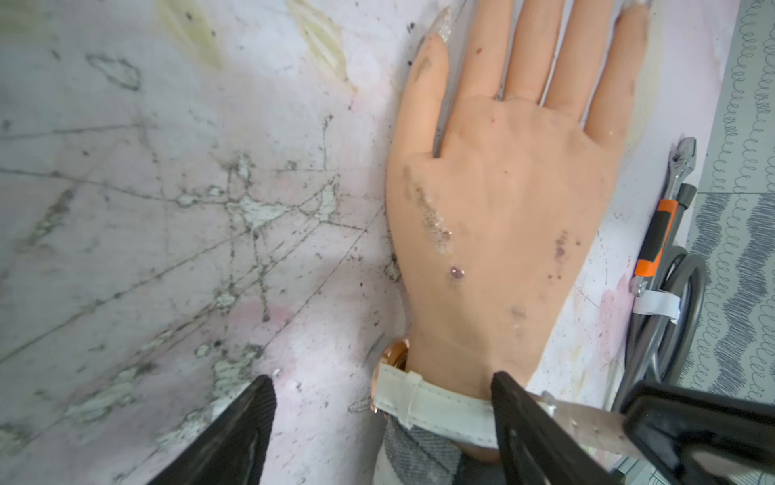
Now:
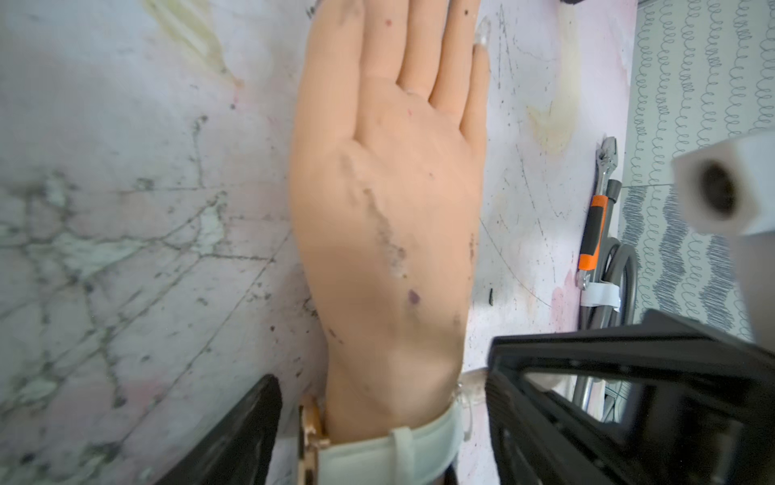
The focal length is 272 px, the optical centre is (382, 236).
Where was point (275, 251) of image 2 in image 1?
[368, 224]
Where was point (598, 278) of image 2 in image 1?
[656, 286]
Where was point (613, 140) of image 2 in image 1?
[692, 140]
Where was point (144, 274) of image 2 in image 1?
[286, 230]
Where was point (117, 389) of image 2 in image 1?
[265, 309]
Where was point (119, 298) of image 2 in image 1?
[271, 246]
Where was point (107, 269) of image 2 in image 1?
[266, 224]
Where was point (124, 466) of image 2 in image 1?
[265, 363]
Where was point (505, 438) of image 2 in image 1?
on the gripper
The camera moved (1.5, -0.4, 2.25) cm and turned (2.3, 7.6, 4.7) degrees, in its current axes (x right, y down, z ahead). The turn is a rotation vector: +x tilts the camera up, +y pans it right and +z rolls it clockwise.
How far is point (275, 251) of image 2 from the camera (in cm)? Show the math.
Match in image 1: (368, 224)
Lens distortion: small
With the camera's turn undone = (368, 224) rotated by (-2.3, -7.6, -4.7) degrees = (331, 238)
Shift in x = 331 - 275 = 56 px
Pixels from centre = 331 - 382 = -51 px
Depth = (focal length × move right - pixels from centre × move ahead) / shift = (272 × 1.5 - (-51) × 2.25) / 56 = (408 - (-114.75)) / 56 = 522.75 / 56 = 9.3 cm
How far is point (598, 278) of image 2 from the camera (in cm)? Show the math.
Match in image 1: (656, 286)
Lens distortion: small
With the camera's turn undone = (656, 286) rotated by (-2.3, -7.6, -4.7) degrees = (596, 272)
Shift in y = 272 - 278 = -6 px, too small to triangulate
Depth by eye ≈ 33.8 cm
